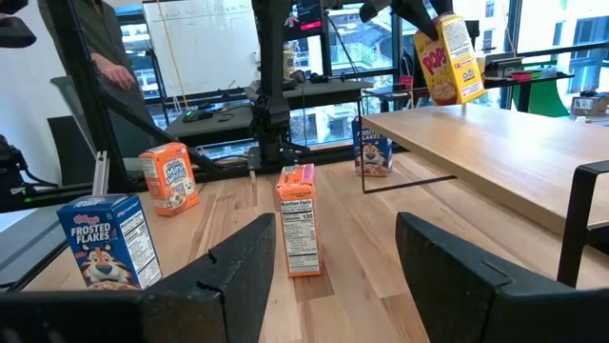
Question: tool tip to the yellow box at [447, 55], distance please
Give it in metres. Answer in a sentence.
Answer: From the end effector fingertips to the yellow box at [447, 55] it is 0.433m.

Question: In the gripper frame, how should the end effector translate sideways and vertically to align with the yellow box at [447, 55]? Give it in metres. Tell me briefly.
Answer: It's 0.190m right and 0.057m up.

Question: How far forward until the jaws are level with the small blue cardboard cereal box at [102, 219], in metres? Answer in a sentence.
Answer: The along-axis distance from the fingertips to the small blue cardboard cereal box at [102, 219] works out to 0.199m.

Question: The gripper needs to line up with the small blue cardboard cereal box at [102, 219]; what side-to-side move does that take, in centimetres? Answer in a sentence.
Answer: The lateral shift required before the jaws line up with the small blue cardboard cereal box at [102, 219] is 23.8cm left.

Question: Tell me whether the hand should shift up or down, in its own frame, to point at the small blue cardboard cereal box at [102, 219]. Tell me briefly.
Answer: Go down.

